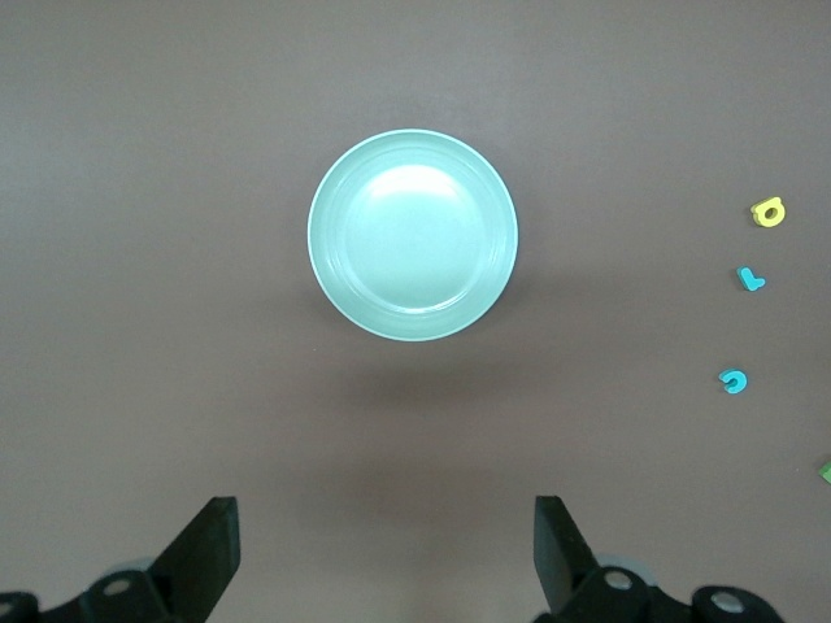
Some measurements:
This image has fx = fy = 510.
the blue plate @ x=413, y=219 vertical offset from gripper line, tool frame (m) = up 0.127
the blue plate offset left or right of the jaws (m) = right 0.004
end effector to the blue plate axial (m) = 0.334
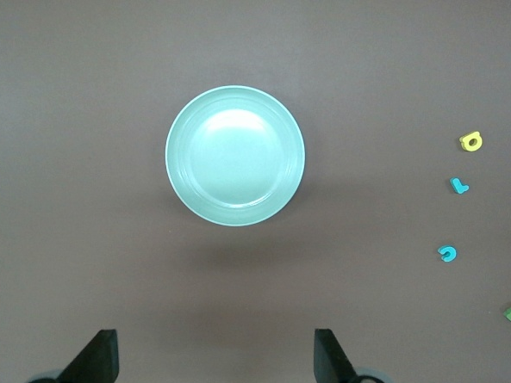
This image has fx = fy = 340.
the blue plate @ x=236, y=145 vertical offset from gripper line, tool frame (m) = up 0.127
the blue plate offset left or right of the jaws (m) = right 0.008
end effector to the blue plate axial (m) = 0.334
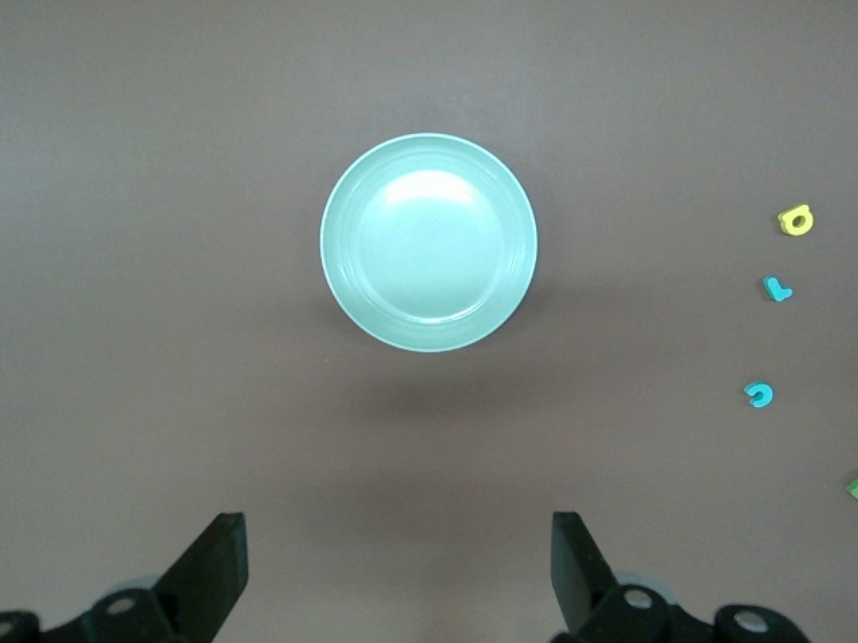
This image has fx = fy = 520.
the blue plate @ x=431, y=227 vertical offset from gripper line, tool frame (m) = up 0.127
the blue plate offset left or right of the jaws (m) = right 0.008
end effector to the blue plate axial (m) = 0.334
